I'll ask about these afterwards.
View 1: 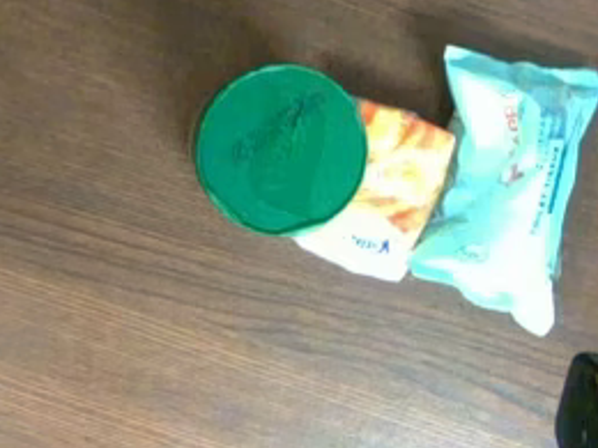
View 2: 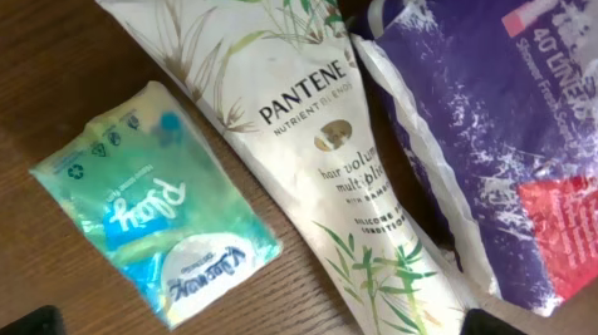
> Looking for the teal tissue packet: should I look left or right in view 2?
left
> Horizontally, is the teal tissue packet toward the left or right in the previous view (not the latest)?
right
